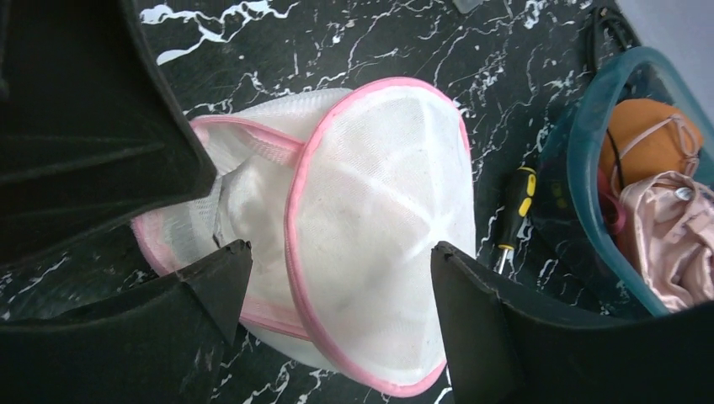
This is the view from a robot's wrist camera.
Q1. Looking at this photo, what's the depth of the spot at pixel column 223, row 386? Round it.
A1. 0.24 meters

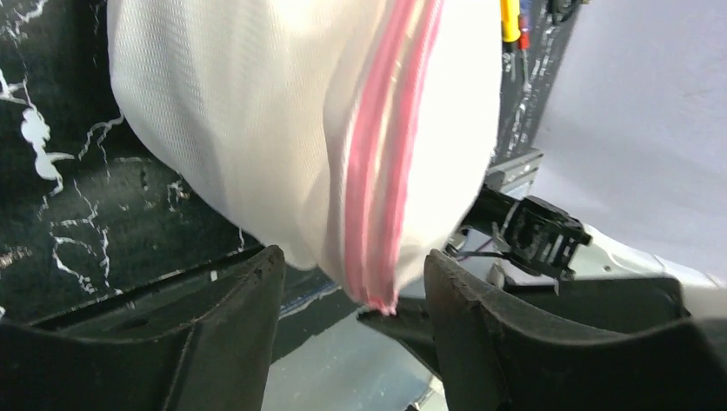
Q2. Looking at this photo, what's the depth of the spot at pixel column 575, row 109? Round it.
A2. 0.67 meters

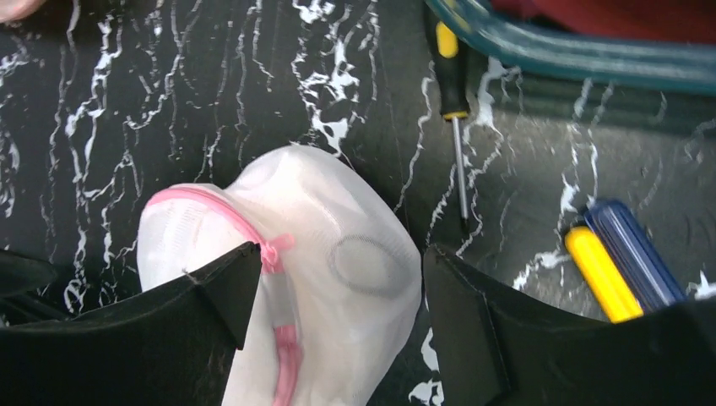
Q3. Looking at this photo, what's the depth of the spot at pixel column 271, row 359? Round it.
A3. 0.17 meters

